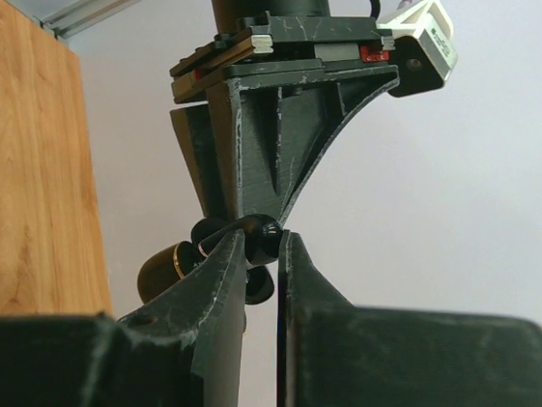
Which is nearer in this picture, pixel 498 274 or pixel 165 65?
pixel 498 274

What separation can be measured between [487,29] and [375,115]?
0.564 ft

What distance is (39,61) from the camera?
59.9 cm

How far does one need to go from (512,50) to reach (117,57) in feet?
1.898

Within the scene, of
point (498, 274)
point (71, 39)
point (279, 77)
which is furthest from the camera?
point (71, 39)

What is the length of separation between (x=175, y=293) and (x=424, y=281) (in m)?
0.428

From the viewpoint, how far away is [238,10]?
0.605 feet

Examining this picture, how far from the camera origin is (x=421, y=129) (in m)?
0.505

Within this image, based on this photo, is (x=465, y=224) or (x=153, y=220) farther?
(x=153, y=220)

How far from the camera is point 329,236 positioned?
508mm

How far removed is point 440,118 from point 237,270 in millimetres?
453

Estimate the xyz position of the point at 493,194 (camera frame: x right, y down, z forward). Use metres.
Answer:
(0.253, -0.010, 0.467)

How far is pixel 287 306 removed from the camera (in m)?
0.082

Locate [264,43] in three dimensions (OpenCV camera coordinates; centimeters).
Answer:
(-0.2, -6.0, 15.5)

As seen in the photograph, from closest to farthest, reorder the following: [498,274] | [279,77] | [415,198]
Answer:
[279,77] < [498,274] < [415,198]

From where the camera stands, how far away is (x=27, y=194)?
49.6cm

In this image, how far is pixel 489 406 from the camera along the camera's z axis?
3.0 centimetres

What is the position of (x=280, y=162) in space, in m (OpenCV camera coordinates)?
(0.004, -0.018, 0.188)

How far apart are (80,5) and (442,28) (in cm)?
65.9

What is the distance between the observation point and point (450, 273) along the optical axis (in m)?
0.462

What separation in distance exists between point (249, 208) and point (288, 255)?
6.7 cm

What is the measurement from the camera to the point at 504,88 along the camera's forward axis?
0.486 metres

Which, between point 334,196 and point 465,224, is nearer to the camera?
point 465,224
